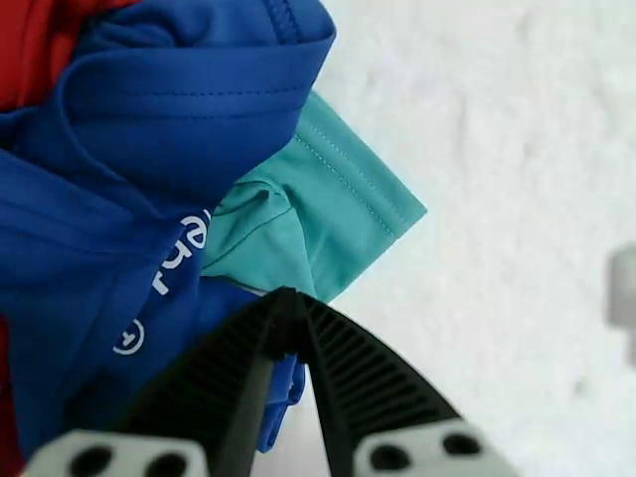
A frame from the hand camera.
> Kindly provide the distance between the teal shirt @ column 334, row 214 and the crumpled blue shirt @ column 129, row 129.
distance from the teal shirt @ column 334, row 214 to the crumpled blue shirt @ column 129, row 129 is roughly 3.2 in
> Distance from camera to the surface at column 190, row 301 minus distance to the crumpled blue shirt @ column 129, row 129: what is it?
The extra depth of the surface at column 190, row 301 over the crumpled blue shirt @ column 129, row 129 is 1.1 in.
> How far is the teal shirt @ column 334, row 214 from where the picture was taken?
Looking through the camera, the teal shirt @ column 334, row 214 is about 7.0 in away.
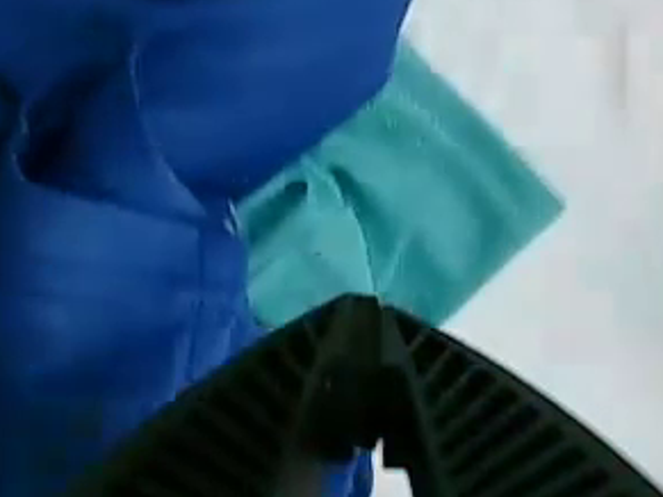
> Kindly provide the distance between the teal shirt @ column 411, row 194 and the surface at column 85, row 58.
distance from the teal shirt @ column 411, row 194 to the surface at column 85, row 58 is roughly 3.4 in
> Distance from camera to the surface at column 99, row 67 minus distance to the surface at column 438, row 381: what is it?
The extra depth of the surface at column 99, row 67 over the surface at column 438, row 381 is 2.9 in.
> How far is the teal shirt @ column 411, row 194 from where the picture was taken?
Looking through the camera, the teal shirt @ column 411, row 194 is about 9.7 in away.
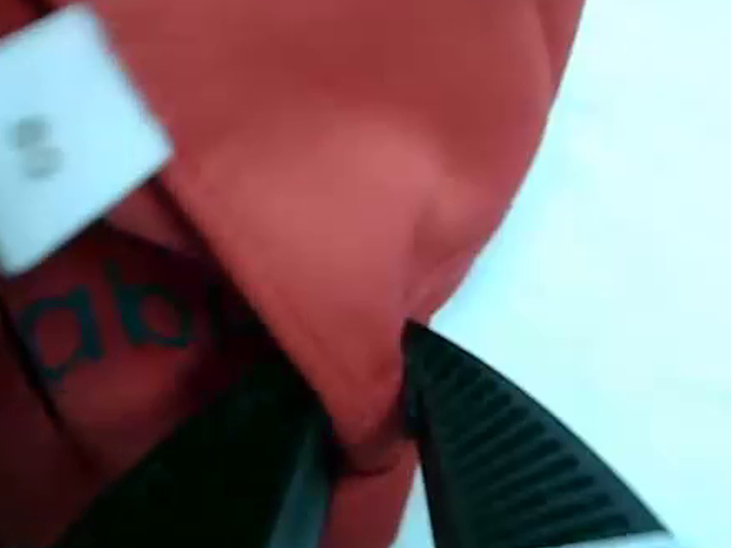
> Kindly provide the distance between the red shirt @ column 299, row 82 and the surface at column 560, row 379.
distance from the red shirt @ column 299, row 82 to the surface at column 560, row 379 is roughly 3.2 in
> How far is the surface at column 178, row 44 from where the picture was taken?
Looking through the camera, the surface at column 178, row 44 is about 3.8 in away.
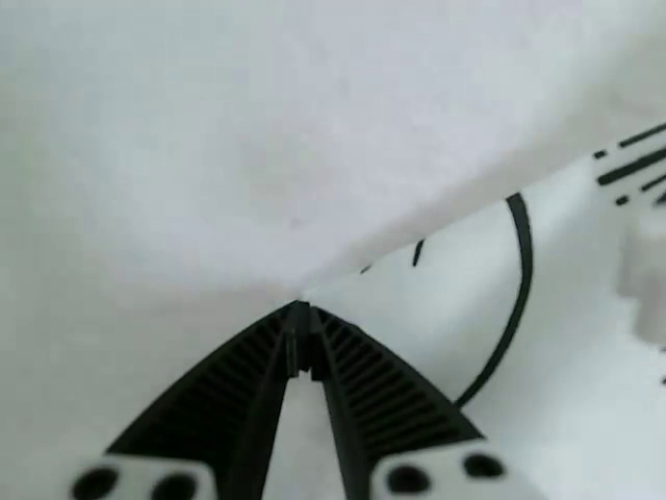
> Kindly provide the distance between the white shirt @ column 520, row 354 and the surface at column 648, row 393.
distance from the white shirt @ column 520, row 354 to the surface at column 648, row 393 is roughly 1.6 in
> How far is the white shirt @ column 520, row 354 from where the picture was taken?
Looking through the camera, the white shirt @ column 520, row 354 is about 5.4 in away.
